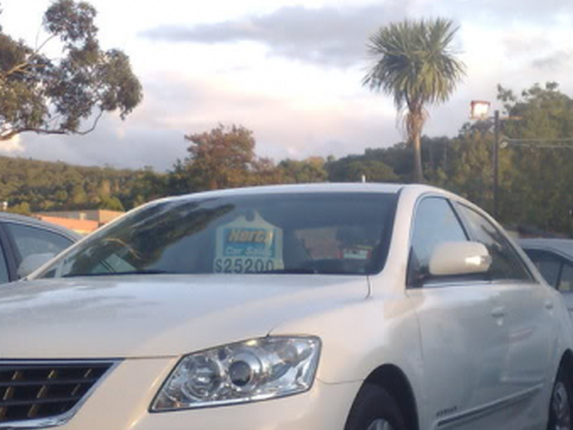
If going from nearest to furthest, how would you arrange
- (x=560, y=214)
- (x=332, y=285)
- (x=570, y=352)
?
1. (x=332, y=285)
2. (x=570, y=352)
3. (x=560, y=214)

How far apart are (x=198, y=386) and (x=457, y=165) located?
226ft

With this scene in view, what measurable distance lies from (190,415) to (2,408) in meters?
0.57

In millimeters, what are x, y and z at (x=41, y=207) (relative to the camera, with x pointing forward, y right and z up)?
(62873, -12237, 382)

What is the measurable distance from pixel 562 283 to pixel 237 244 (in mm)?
4116

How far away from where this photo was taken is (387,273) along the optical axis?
4.58m

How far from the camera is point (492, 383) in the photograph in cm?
523

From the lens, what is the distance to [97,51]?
26136 mm

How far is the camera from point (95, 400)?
11.7ft

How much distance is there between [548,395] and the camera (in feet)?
20.0

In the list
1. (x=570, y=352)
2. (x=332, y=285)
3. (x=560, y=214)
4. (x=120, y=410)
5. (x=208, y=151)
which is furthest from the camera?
(x=208, y=151)

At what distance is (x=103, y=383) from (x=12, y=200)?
181 feet

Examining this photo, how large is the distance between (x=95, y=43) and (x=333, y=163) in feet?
177

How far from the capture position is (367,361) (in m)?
4.03

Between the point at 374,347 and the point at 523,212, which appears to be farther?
the point at 523,212

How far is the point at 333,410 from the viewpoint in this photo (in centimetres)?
379

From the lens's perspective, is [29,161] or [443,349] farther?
[29,161]

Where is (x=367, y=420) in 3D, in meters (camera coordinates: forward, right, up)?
(4.00, 0.26, -0.65)

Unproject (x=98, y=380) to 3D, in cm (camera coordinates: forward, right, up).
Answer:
(361, -54, -48)

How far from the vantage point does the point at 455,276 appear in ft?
16.7

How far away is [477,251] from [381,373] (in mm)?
878

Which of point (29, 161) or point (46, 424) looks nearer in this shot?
point (46, 424)

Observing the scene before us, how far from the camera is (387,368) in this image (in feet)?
13.8
